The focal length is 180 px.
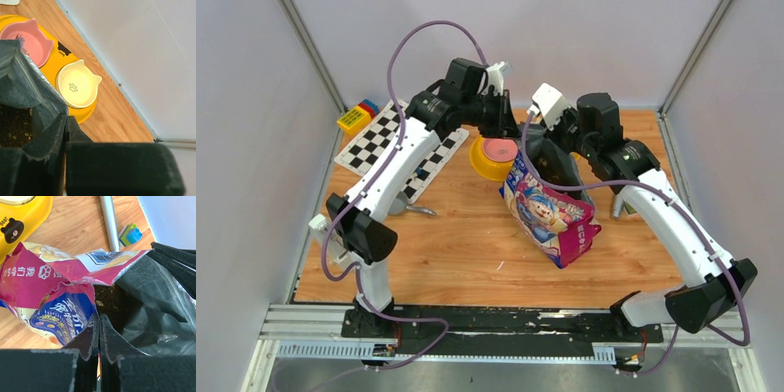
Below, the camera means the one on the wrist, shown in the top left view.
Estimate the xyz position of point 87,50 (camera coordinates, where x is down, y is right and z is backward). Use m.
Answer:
(-0.160, -0.037, -0.595)

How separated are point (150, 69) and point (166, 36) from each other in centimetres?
11.7

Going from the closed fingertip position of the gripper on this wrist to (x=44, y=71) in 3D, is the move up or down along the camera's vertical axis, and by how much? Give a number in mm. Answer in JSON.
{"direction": "up", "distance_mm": 86}

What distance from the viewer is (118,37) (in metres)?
0.55

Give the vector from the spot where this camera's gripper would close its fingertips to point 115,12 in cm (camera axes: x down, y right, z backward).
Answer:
(-25.9, 7.6, -35.7)

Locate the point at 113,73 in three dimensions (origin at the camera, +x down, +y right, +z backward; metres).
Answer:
(-0.090, 0.054, -0.662)

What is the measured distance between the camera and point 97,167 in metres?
0.03

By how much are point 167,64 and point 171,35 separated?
0.09 metres

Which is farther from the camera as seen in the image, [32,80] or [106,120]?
[106,120]

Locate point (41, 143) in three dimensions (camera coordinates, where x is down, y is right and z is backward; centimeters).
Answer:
(2.2, -2.8, -8.4)

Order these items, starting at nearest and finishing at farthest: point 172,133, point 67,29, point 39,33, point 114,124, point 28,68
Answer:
1. point 28,68
2. point 39,33
3. point 67,29
4. point 114,124
5. point 172,133

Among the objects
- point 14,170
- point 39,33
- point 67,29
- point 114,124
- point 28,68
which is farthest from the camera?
point 114,124

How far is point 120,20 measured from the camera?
512 millimetres

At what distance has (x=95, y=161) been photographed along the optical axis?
0.107ft

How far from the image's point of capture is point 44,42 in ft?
1.49

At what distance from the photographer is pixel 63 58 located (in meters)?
0.48

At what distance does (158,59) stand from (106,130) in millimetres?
269

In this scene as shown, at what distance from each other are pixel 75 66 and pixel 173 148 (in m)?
0.51

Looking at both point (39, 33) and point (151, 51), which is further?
point (151, 51)

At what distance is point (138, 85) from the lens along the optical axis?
2.105ft

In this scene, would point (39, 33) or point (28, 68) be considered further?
point (39, 33)

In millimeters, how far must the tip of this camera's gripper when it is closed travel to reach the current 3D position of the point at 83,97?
367

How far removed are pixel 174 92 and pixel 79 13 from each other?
15.50 inches

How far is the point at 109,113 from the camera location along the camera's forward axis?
61.0 cm

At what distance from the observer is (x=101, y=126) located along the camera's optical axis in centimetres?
57.8

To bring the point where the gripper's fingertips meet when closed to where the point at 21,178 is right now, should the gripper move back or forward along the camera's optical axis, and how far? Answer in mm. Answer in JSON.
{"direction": "back", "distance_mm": 109}

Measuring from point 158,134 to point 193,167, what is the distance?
0.569 ft
